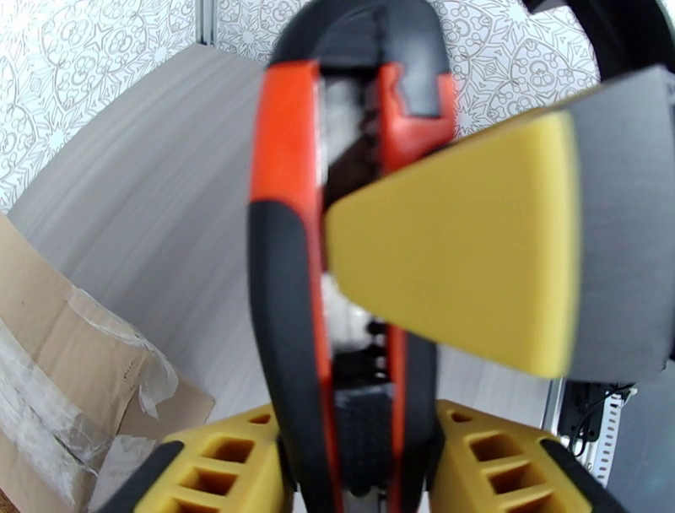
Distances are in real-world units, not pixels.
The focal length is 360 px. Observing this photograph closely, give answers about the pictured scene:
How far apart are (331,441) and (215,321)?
0.861ft

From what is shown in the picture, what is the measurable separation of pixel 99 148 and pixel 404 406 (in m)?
0.486

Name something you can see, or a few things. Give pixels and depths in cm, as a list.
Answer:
- knife [287,252]: 5.5 cm
- handle [358,425]: 6.1 cm

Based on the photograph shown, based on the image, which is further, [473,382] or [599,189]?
[473,382]

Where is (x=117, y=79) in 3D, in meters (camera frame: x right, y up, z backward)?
(-0.388, 0.267, -0.419)

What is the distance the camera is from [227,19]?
52.5cm

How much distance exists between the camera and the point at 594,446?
292 millimetres

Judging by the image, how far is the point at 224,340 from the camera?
0.286 meters

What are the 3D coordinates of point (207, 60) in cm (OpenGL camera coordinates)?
(-25.1, 30.8, -49.1)

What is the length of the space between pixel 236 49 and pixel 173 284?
50.0cm

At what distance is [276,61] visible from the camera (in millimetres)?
52

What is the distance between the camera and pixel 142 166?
0.358 metres

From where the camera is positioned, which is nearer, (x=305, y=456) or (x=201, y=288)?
(x=305, y=456)

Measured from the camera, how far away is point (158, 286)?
294 mm

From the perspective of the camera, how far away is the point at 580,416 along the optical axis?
0.307 m

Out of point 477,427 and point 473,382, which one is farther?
point 473,382

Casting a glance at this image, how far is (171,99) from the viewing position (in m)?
0.428

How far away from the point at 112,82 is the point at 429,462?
0.615m
